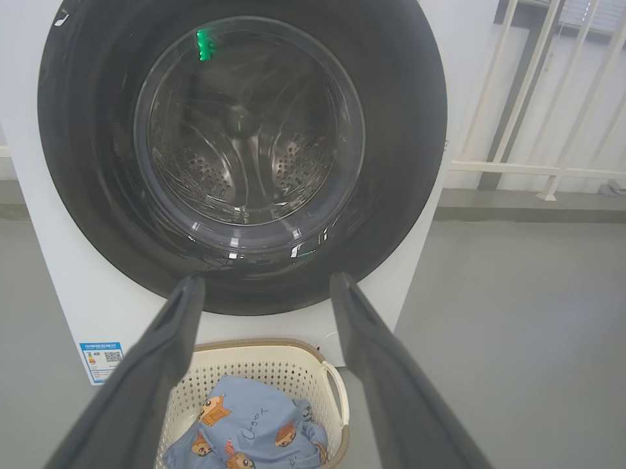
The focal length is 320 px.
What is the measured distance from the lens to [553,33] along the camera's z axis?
49.88 inches

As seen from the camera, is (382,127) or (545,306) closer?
(382,127)

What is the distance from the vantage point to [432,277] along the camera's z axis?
1.08m

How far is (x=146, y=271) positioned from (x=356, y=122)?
1.147 feet

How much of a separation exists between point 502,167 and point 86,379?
1744 millimetres

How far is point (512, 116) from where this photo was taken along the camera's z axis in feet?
4.75

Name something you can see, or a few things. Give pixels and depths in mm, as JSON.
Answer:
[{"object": "white railing", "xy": [542, 98], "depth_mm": 1411}]

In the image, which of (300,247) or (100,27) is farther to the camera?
(300,247)

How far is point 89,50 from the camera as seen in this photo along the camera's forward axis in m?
0.29

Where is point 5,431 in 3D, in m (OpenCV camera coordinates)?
(-0.517, 0.337, 0.470)

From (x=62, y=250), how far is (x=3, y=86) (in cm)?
22.0

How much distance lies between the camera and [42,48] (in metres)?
0.30

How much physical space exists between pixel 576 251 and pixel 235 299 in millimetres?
1453

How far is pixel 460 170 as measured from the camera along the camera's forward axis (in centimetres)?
153.2

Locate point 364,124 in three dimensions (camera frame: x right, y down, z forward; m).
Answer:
(0.065, -0.140, 0.418)

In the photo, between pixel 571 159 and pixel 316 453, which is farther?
pixel 571 159

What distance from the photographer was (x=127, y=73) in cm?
32.3

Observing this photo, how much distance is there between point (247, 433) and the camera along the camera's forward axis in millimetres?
450
